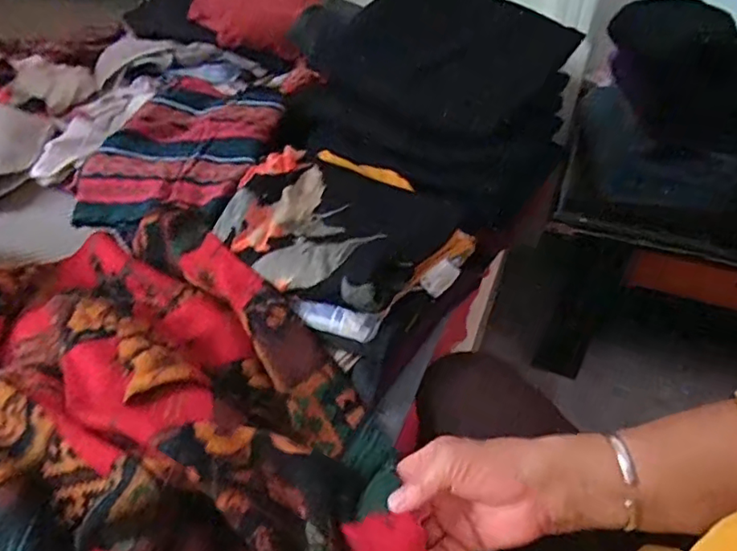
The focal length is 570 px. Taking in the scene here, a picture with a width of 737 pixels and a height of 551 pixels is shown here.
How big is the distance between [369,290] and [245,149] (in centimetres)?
32.2

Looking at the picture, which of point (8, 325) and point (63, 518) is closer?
point (63, 518)

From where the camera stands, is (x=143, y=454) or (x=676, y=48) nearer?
(x=143, y=454)

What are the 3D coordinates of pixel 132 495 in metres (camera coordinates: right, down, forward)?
(-0.163, 0.152, 0.390)

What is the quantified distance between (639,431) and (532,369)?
0.719 m

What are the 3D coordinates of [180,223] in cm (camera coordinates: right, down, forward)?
(-20.0, -5.5, 60.3)

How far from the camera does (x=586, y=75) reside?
100.5 cm

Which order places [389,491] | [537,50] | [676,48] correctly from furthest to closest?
[676,48], [537,50], [389,491]

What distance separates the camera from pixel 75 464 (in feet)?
1.387

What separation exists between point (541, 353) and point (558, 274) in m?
0.206

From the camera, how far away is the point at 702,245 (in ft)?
2.550

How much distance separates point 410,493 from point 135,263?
38.2cm

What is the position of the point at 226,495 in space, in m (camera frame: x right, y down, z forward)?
(-0.099, 0.153, 0.395)

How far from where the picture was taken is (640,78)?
96.3 cm

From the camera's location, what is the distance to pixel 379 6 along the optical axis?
75.0 centimetres

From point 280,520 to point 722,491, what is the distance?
0.294 metres

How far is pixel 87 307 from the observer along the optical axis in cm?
56.0

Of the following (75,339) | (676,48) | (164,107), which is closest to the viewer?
(75,339)

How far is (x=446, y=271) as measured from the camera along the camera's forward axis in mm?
556

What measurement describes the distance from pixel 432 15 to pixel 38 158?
1.854 ft

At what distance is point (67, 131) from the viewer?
0.817m

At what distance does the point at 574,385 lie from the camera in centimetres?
108.4

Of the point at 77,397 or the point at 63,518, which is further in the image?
the point at 77,397
